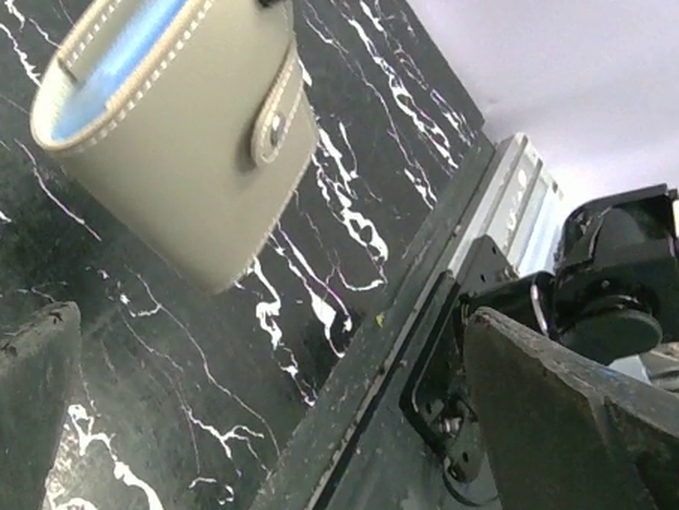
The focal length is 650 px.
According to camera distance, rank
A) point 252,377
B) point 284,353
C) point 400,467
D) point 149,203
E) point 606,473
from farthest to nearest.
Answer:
point 400,467 > point 284,353 > point 252,377 > point 149,203 > point 606,473

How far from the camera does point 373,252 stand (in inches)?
16.43

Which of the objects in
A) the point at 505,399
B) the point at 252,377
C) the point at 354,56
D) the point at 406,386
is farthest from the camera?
the point at 354,56

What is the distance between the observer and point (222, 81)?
161mm

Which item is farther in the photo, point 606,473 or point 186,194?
point 186,194

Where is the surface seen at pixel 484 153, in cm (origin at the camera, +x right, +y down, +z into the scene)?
(13.2, -9.3, 60.9)

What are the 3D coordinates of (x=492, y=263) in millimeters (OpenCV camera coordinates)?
(118, 6, 520)

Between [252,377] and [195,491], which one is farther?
[252,377]

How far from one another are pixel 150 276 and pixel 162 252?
0.10 m

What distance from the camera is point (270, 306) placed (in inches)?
13.06

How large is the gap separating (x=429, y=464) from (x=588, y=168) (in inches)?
15.72

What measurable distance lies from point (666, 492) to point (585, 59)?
0.60 metres

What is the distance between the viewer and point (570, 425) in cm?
10.2

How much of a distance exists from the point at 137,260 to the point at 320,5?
0.29 meters

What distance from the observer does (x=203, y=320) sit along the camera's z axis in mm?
296

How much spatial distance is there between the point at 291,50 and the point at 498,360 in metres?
0.11

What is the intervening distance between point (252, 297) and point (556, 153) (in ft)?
1.47

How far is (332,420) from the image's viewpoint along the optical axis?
0.34m

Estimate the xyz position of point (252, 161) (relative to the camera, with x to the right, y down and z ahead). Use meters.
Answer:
(-0.026, -0.027, 0.188)

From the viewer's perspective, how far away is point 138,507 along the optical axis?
0.24 m

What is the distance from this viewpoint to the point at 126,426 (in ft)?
0.82

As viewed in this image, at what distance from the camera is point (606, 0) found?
57.3cm

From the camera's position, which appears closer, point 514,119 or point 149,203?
point 149,203
